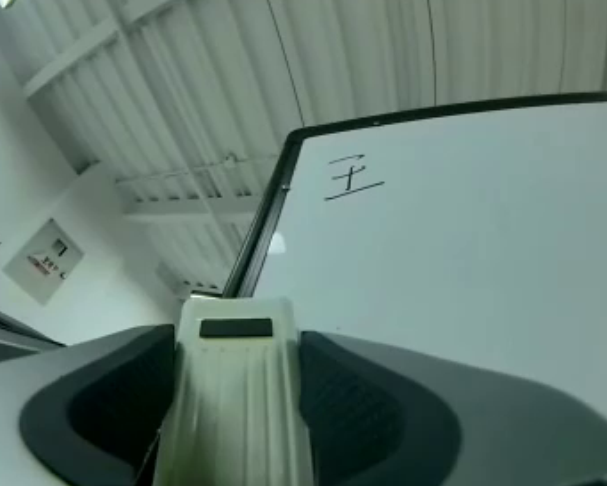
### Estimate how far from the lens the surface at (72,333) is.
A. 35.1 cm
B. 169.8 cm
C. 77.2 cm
B

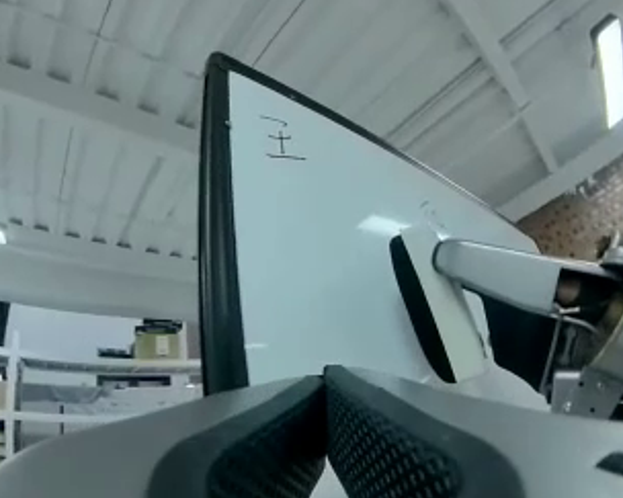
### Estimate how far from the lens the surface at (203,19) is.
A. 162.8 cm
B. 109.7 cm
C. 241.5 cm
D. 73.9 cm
B

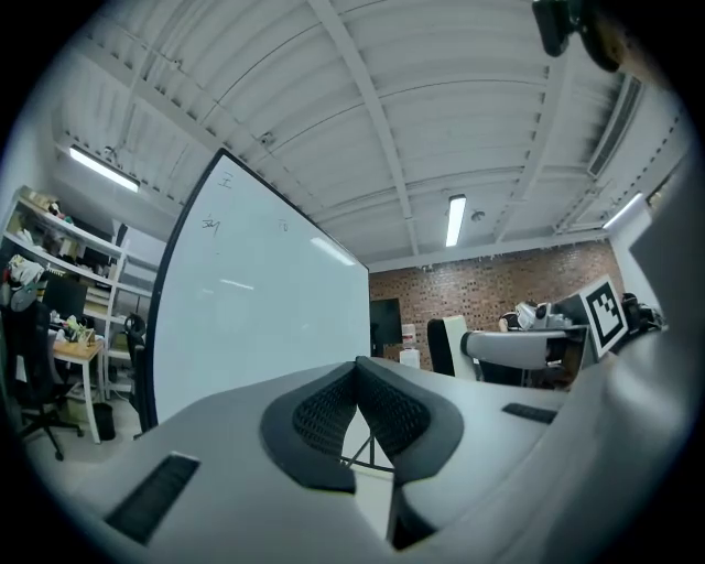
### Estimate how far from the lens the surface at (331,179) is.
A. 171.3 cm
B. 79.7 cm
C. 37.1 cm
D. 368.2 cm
A

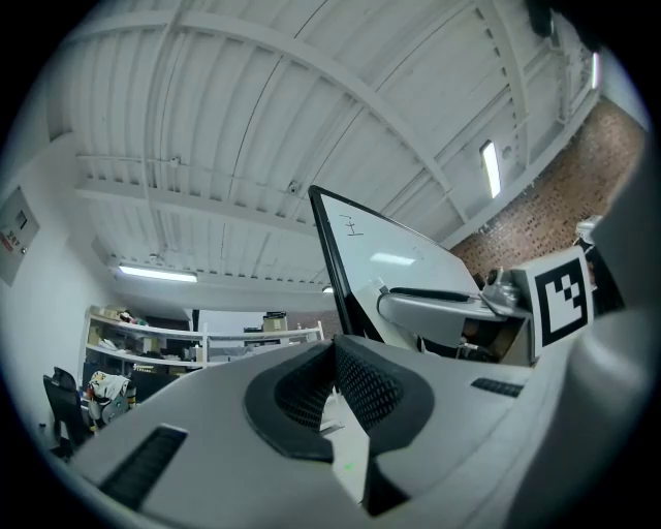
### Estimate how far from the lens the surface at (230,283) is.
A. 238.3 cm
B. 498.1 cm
A

